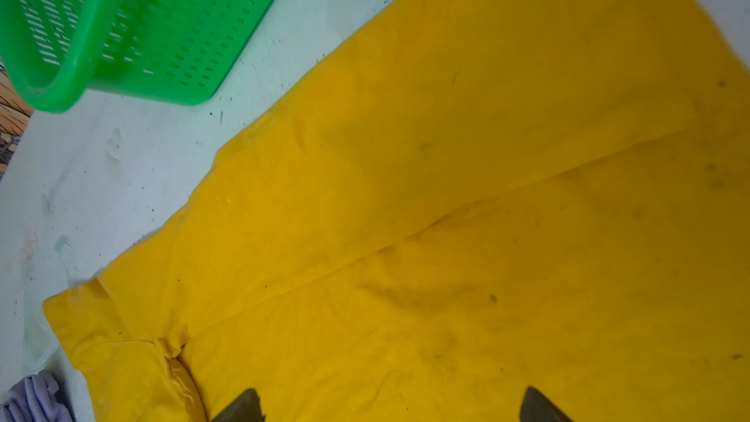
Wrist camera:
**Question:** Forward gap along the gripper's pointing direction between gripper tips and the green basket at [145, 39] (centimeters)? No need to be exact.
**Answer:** 15 cm ahead.

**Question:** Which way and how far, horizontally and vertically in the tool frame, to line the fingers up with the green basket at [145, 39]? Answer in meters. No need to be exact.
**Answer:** Shift 0.15 m left and 0.12 m up.

